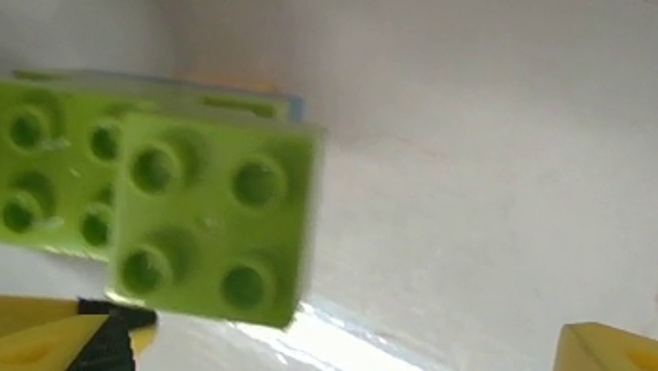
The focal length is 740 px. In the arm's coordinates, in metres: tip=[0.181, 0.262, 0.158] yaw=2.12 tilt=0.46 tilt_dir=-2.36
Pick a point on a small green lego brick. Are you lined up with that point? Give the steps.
Small green lego brick: at (215, 193)
Going straight down, the gripper lands at: (391, 186)
Gap right in the picture ≈ -0.029 m
Gap up in the picture ≈ 0.013 m
Picture right, in the arm's axes = (cos(yaw), sin(yaw)) = (cos(2.12), sin(2.12)) = (-0.522, 0.853)
Picture up, in the arm's axes = (-sin(yaw), cos(yaw)) = (-0.853, -0.522)
Move = gap right · picture right + gap up · picture up = -0.029 · (-0.522, 0.853) + 0.013 · (-0.853, -0.522) = (0.004, -0.032) m
Target = tip + move = (0.181, 0.262) + (0.004, -0.032) = (0.185, 0.230) m
Distance to move = √(0.004² + (-0.032)²) = 0.032 m
Lined up (within 0.02 m)? 0.032 ≥ 0.02, so no
